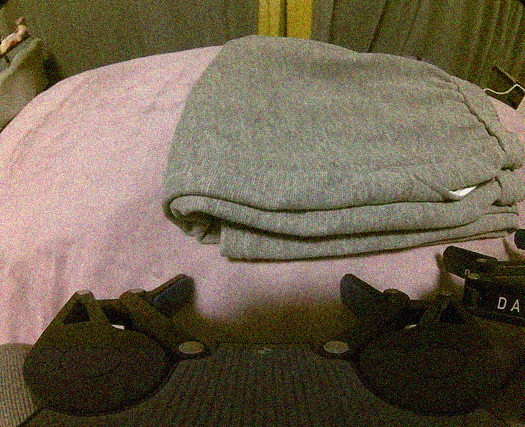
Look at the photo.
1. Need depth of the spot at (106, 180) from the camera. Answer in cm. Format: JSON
{"result_cm": 20.2}
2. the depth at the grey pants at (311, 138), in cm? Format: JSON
{"result_cm": 17.3}
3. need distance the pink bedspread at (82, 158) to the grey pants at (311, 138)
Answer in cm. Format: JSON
{"result_cm": 25.1}
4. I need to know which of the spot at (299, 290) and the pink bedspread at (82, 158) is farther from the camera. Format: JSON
{"result": "pink bedspread at (82, 158)"}
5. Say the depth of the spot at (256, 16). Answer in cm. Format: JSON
{"result_cm": 82.0}
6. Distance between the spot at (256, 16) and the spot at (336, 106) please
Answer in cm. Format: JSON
{"result_cm": 102.1}
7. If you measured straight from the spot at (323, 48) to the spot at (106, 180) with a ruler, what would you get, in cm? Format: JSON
{"result_cm": 26.3}
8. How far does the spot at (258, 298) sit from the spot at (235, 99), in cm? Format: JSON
{"result_cm": 15.7}
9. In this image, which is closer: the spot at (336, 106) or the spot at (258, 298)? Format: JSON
{"result": "spot at (258, 298)"}
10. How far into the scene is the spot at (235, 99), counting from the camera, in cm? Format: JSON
{"result_cm": 19.0}
